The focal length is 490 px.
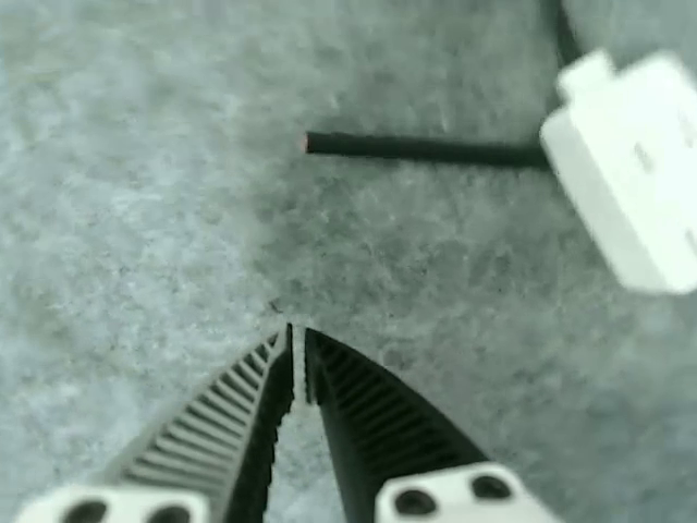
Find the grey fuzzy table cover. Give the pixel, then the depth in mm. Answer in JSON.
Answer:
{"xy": [130, 196], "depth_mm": 126}

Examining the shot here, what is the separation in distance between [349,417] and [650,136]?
87 mm

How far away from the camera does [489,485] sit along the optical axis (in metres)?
0.075

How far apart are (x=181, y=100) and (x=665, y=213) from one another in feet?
0.378

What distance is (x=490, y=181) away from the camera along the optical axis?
0.128m

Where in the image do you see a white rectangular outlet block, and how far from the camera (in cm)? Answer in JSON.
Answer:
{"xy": [632, 165], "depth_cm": 10.7}

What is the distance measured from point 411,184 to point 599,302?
6.2 cm

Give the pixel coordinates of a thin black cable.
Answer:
(414, 146)

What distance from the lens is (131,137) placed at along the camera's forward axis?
0.123 m

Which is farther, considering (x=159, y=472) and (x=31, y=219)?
(x=31, y=219)

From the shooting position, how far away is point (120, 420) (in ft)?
0.457

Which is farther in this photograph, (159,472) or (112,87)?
(112,87)

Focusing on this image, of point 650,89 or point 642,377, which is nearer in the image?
point 650,89

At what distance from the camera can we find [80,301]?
0.132 metres

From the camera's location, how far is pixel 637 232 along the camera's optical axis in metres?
0.109

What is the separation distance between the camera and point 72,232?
128mm

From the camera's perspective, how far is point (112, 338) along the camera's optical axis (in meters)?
0.134

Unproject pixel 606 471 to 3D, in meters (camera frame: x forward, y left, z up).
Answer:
(0.147, -0.077, -0.063)

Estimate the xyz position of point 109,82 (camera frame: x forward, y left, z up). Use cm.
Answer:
(12.1, 5.8, 4.4)

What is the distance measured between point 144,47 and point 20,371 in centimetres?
9.3
